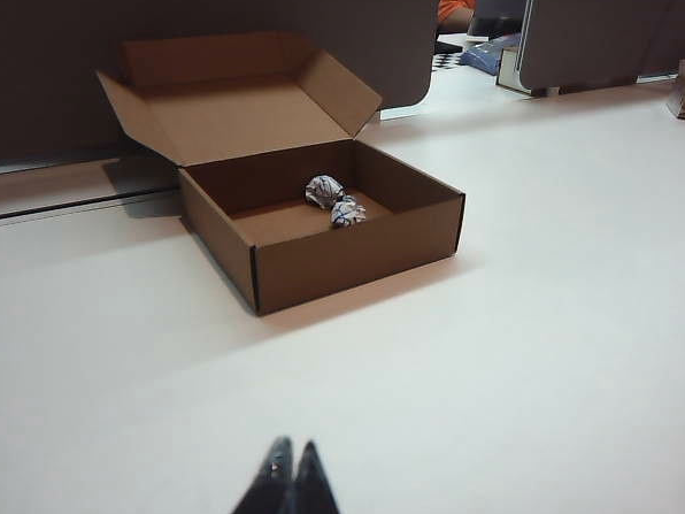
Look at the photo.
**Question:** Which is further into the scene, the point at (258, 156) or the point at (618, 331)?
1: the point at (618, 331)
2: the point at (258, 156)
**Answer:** 2

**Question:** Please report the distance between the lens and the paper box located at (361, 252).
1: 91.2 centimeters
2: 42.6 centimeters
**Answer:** 2

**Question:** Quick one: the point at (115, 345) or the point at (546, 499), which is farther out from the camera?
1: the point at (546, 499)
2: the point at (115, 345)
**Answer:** 2

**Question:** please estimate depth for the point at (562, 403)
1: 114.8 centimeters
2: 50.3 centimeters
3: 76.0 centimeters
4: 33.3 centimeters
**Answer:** 4

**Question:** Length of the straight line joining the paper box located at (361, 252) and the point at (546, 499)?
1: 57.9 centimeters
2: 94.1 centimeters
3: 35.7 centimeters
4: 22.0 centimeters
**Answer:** 4

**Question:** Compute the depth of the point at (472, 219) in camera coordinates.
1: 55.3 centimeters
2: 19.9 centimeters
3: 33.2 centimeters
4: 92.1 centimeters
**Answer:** 1

